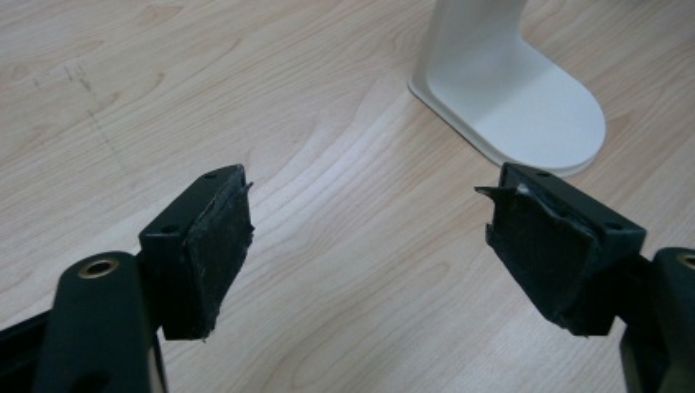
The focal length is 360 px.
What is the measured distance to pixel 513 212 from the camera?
0.096 metres

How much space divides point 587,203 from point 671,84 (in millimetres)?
304

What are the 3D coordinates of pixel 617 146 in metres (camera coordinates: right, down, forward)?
(0.192, -0.036, 0.251)

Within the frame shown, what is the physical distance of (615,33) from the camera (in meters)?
0.311

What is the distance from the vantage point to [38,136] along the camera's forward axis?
228 millimetres

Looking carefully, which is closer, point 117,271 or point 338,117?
point 117,271

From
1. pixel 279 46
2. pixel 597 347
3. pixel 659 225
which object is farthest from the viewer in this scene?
pixel 279 46

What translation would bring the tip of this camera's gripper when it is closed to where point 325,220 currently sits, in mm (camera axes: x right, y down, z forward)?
(-18, 19, 105)

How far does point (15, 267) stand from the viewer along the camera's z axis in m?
0.189

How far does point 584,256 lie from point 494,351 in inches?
5.25

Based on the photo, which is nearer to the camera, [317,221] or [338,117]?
[317,221]

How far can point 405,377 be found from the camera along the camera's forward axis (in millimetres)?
176

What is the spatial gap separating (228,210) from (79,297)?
38 mm

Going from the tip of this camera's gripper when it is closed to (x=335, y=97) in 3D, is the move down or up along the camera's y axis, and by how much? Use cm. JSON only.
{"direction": "up", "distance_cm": 6.7}

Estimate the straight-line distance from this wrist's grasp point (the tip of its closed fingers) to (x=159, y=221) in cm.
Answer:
5.6

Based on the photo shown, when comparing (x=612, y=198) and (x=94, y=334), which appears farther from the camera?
(x=612, y=198)

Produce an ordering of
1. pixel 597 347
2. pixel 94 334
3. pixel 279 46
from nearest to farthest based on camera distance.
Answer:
pixel 94 334 → pixel 597 347 → pixel 279 46

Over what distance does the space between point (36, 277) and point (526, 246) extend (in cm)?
23.4

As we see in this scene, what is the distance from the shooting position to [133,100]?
246mm

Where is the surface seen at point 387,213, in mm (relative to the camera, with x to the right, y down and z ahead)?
(24, 10, 217)

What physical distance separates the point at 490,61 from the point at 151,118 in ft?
0.806

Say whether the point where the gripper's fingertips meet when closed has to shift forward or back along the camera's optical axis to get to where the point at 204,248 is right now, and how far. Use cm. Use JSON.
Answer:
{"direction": "back", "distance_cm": 3.0}

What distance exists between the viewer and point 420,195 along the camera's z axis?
0.224 meters

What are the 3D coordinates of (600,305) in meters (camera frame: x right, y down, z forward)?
(0.054, 0.023, 0.075)

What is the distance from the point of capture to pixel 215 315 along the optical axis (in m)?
0.082

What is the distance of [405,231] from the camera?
21.2 cm
